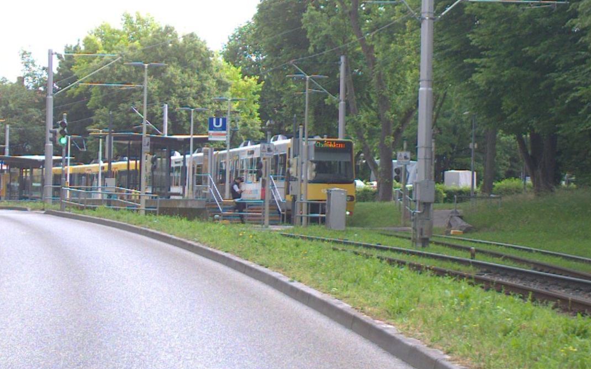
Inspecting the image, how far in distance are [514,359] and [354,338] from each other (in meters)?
3.55

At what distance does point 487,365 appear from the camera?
13.0 metres

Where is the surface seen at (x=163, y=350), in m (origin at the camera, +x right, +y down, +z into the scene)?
(-1.07, 1.34, 15.34)

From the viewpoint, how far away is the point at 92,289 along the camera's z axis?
2300 centimetres

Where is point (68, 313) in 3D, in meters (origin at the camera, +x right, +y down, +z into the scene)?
(-2.30, 1.30, 19.20)

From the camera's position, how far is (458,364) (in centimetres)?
1321

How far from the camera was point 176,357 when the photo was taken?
1487 centimetres

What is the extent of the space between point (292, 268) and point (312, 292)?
3519 millimetres

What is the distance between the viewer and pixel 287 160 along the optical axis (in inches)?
2470

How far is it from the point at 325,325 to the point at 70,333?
2473 millimetres

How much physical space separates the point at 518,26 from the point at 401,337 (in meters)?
43.4

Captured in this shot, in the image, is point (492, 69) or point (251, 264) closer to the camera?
point (251, 264)

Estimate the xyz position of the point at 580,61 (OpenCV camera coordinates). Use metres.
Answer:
(8.31, -3.56, 55.86)

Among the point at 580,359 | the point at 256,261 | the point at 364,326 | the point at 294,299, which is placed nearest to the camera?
the point at 580,359

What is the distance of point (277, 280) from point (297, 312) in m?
5.07

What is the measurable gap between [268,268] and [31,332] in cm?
874

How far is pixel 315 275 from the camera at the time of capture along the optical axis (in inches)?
917

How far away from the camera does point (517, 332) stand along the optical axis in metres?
14.8

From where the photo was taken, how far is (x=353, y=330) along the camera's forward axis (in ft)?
56.5

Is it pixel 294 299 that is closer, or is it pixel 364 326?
pixel 364 326

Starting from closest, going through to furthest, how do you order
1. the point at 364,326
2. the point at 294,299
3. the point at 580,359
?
the point at 580,359, the point at 364,326, the point at 294,299

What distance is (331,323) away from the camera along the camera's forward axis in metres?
17.9

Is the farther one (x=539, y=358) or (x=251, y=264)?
(x=251, y=264)
